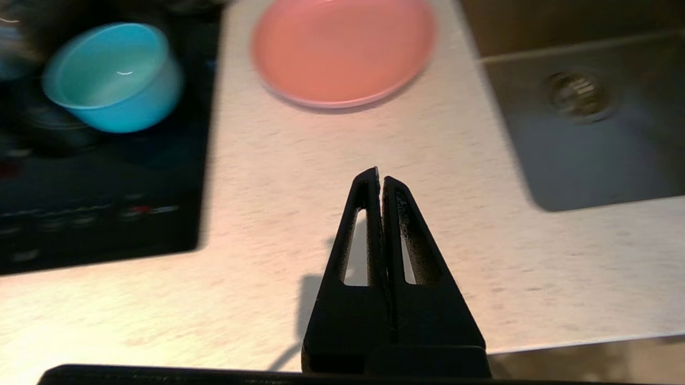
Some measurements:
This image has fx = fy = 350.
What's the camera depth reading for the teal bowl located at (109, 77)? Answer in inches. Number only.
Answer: 15.1
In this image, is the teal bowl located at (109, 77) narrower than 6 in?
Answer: yes
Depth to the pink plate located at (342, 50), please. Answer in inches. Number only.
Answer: 15.9
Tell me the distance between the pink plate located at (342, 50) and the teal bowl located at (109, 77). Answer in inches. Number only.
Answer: 10.3
